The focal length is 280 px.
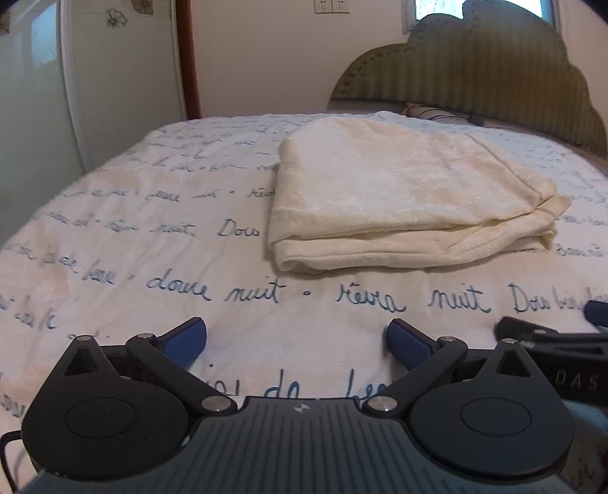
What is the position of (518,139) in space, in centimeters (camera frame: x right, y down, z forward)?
(60.3, -32.4, 56.6)

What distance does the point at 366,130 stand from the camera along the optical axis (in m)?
0.293

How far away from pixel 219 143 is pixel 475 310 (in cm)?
43.2

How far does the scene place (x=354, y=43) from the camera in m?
1.125

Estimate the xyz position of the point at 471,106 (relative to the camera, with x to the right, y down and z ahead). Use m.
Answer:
(0.923, -0.811, 1.181)

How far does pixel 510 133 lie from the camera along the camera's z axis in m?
0.610

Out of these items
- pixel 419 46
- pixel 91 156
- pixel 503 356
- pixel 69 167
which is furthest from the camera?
pixel 419 46

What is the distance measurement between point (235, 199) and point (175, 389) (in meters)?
0.227

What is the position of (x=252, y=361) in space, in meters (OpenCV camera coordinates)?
(-0.024, 0.052, 0.133)

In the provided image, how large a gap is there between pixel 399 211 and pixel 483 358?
0.411 ft

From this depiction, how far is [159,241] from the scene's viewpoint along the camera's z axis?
8.54 inches

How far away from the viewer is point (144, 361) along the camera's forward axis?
0.074 m

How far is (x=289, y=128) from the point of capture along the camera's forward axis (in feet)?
1.672

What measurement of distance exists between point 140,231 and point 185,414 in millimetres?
218

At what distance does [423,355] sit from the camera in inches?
3.89

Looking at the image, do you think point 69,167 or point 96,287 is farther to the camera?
point 69,167

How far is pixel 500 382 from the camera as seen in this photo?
2.18 inches

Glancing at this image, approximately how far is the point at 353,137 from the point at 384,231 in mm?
148

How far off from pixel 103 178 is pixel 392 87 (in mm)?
1381

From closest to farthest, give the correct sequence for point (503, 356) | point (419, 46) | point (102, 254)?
point (503, 356), point (102, 254), point (419, 46)

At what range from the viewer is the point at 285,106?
4.503 ft

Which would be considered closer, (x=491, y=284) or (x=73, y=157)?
(x=491, y=284)

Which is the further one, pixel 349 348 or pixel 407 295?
pixel 407 295
